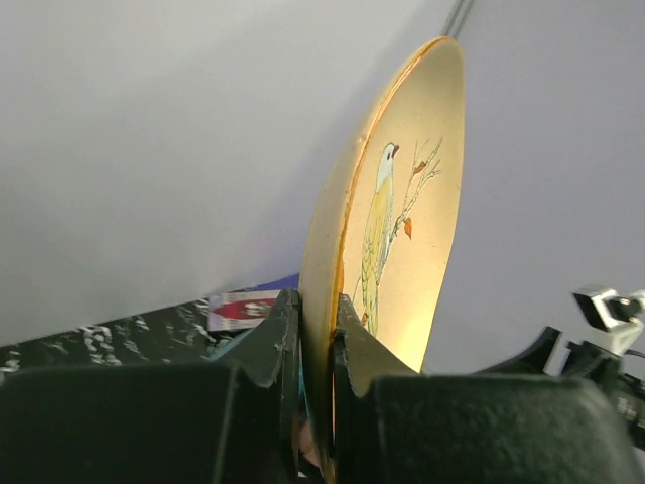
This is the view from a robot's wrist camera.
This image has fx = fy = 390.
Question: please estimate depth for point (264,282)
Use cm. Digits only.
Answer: 99.5

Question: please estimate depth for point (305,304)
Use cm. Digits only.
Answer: 11.3

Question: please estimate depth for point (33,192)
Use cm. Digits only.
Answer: 51.7

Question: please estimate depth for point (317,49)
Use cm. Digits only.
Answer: 68.5

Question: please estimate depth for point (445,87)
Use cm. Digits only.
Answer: 19.4

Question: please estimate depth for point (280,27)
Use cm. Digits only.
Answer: 61.6

